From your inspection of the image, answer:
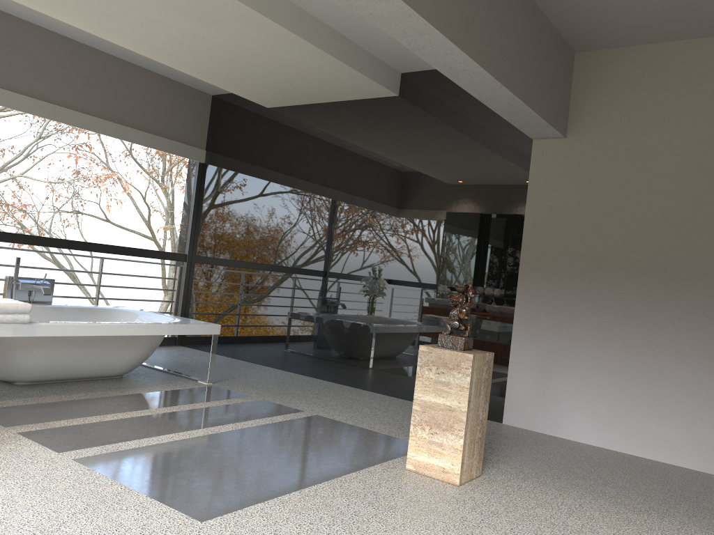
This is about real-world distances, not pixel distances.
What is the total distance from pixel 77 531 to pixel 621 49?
467 centimetres

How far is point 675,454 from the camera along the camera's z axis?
425cm

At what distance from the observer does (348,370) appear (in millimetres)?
5881

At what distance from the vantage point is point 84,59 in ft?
19.8

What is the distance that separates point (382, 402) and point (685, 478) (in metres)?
2.30

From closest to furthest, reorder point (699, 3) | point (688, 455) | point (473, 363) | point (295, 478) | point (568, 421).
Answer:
point (295, 478) → point (473, 363) → point (699, 3) → point (688, 455) → point (568, 421)

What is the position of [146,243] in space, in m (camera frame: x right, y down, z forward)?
(-2.94, -0.25, 8.65)

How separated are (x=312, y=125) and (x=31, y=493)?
463cm

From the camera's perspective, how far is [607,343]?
4566 millimetres

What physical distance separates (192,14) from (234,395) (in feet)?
9.45

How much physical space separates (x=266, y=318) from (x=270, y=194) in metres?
1.33

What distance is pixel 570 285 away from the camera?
476cm

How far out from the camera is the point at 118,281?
26.9 ft

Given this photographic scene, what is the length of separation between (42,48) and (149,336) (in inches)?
117

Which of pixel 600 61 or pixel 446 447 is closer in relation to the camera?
pixel 446 447

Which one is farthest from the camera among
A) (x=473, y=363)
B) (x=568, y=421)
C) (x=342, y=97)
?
(x=342, y=97)

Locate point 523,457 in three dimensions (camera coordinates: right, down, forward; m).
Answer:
(1.07, 1.27, 3.99)

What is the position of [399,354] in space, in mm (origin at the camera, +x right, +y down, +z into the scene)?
(386, 844, 5571)

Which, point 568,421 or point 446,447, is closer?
point 446,447

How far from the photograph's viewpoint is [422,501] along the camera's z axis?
9.69ft

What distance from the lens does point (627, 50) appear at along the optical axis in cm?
467

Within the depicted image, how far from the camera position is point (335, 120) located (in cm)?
624

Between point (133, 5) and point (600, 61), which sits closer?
point (133, 5)
